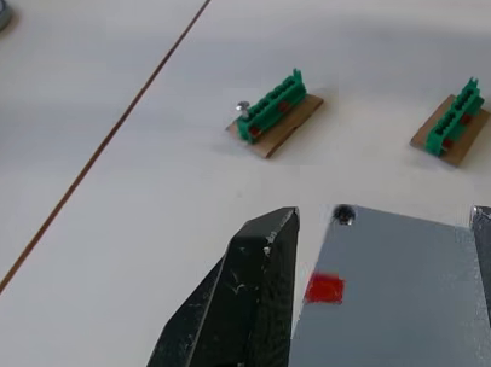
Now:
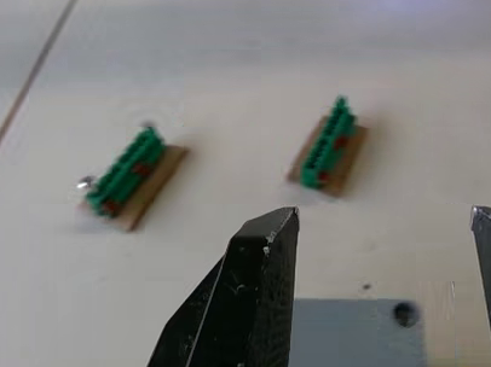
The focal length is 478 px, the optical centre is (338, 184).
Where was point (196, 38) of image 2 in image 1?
[341, 9]
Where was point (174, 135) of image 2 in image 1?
[314, 86]
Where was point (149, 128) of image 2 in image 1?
[296, 75]
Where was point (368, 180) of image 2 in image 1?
[486, 158]
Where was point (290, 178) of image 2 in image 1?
[413, 142]
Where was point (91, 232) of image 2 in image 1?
[234, 153]
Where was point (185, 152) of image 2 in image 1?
[322, 103]
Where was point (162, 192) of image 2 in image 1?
[298, 132]
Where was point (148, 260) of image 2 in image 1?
[279, 185]
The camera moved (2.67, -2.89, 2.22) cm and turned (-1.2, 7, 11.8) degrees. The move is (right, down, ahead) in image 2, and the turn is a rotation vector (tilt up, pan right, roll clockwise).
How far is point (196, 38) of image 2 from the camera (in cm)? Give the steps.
Same point in image 1: (341, 9)
Lens distortion: small
Without the rotation = (341, 9) rotated by (1.2, -7, -11.8) degrees = (245, 5)
Shift in x = 245 - 196 = 49 px
Pixels from centre = 245 - 338 = -93 px
Depth = (focal length · move right - pixels from centre · move ahead) / shift = (478 · 2.67 - (-93) · 2.22) / 49 = (1276.26 - (-206.46)) / 49 = 1482.72 / 49 = 30.3 cm
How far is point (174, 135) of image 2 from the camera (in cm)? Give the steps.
Same point in image 1: (314, 86)
Lens distortion: small
Without the rotation = (314, 86) rotated by (1.2, -7, -11.8) degrees = (234, 87)
Shift in x = 234 - 174 = 60 px
Pixels from centre = 234 - 338 = -104 px
Depth = (focal length · move right - pixels from centre · move ahead) / shift = (478 · 2.67 - (-104) · 2.22) / 60 = (1276.26 - (-230.88)) / 60 = 1507.14 / 60 = 25.1 cm
